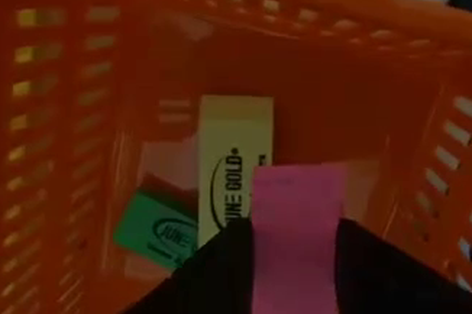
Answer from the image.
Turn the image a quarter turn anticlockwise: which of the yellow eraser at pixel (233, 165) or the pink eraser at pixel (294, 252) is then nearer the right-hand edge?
the pink eraser
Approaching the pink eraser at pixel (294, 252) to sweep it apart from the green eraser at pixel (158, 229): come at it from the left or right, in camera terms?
left
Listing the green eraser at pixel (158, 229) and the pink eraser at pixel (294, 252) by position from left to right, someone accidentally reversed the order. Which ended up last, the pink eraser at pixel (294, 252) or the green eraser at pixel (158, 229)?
the green eraser
